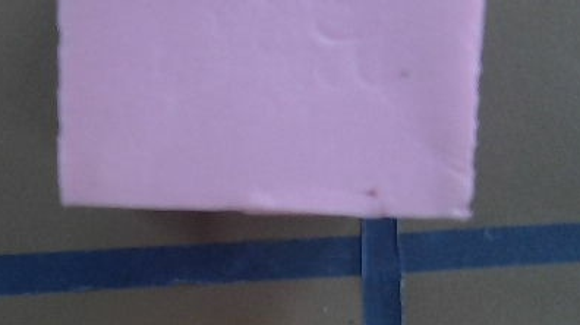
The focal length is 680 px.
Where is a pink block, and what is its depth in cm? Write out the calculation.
Pixel: (271, 44)
Opposite edges: (60, 50), (479, 50)
Apparent span = 479 - 60 = 419 px
Real span ≈ 6.1 cm
Depth = focal length · real span / apparent span = 680 · 6.1 / 419 = 9.9 cm
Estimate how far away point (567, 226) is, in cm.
16.4
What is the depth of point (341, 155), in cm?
10.1
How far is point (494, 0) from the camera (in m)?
0.157
